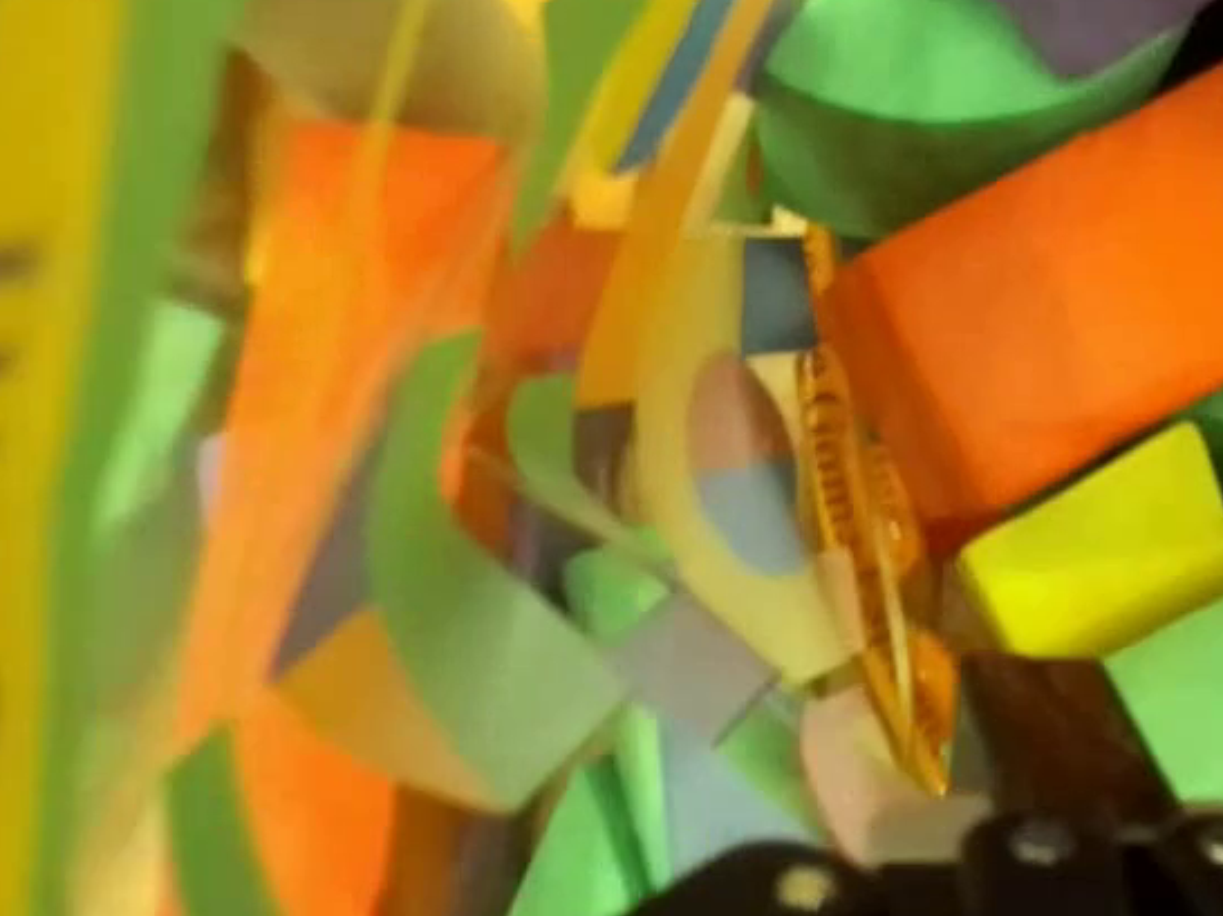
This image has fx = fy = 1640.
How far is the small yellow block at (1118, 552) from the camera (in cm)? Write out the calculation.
Actual size ~ 3.8 cm
Edge pixels: (988, 623), (1222, 497)
Size in pixels = sqrt((1222 - 988)**2 + (623 - 497)**2) = 266 px
Distance = focal length * actual size / size in pixels = 1640 * 3.8 / 266 = 23.4 cm
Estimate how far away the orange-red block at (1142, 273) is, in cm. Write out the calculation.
Actual size ~ 3.7 cm
Edge pixels: (1071, 142), (1206, 390)
Size in pixels = sqrt((1206 - 1071)**2 + (390 - 142)**2) = 282 px
Distance = focal length * actual size / size in pixels = 1640 * 3.7 / 282 = 21.5 cm
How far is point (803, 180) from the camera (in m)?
0.23
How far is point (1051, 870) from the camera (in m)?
0.12
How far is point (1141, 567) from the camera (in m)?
0.24
